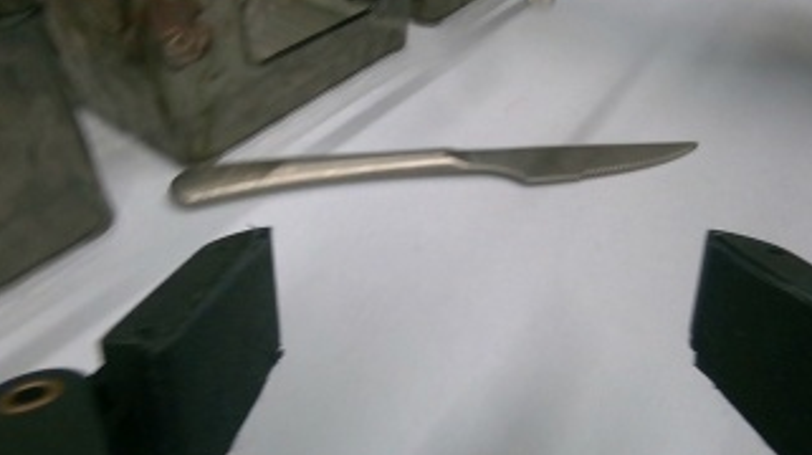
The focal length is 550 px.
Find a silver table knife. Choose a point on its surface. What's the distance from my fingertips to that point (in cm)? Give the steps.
Where the fingertips would meet: pixel (484, 261), depth ~ 11.4 cm
Silver table knife: pixel (433, 163), depth ~ 22.8 cm
Ahead = object depth - fingertip depth = 22.8 - 11.4 = 11.4 cm
Right of the fingertips ~ -1.1 cm
Down from the fingertips ~ -3.3 cm
Distance = sqrt(ahead**2 + right**2 + down**2) = sqrt(11.4**2 + (-1.1)**2 + (-3.3)**2) = 11.9 cm
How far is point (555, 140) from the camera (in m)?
0.26
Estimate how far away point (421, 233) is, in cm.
20.5
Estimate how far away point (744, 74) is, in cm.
32.6
